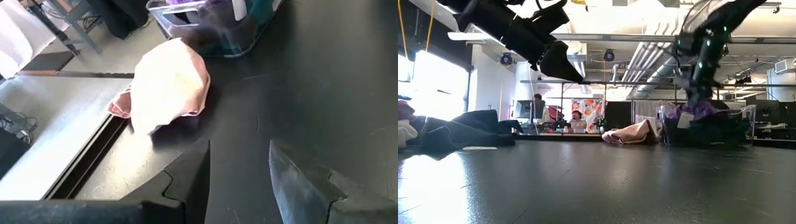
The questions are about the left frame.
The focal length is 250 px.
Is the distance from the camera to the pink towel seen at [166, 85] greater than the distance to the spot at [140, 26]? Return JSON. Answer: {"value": false}
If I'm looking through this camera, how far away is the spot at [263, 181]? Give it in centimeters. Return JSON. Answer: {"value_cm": 24.2}
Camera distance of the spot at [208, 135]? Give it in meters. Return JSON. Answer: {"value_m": 0.315}
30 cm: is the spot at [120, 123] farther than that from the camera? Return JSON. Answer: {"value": true}
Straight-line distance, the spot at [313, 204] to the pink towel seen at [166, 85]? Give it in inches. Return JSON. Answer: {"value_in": 11.7}
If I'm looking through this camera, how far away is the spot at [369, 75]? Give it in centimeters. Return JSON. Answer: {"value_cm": 25.9}
